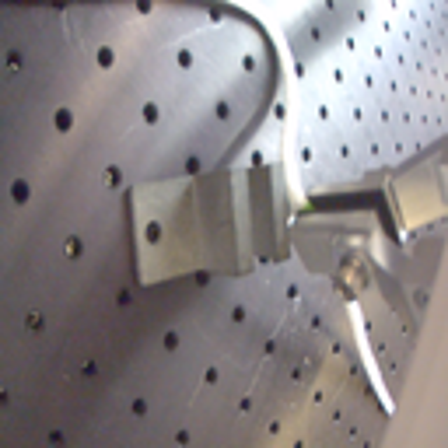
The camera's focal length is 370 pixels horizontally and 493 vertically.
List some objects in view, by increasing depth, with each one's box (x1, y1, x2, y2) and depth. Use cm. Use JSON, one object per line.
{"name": "metal bracket", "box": [130, 164, 290, 287], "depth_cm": 13.5}
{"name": "white cable", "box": [346, 301, 396, 416], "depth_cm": 21.0}

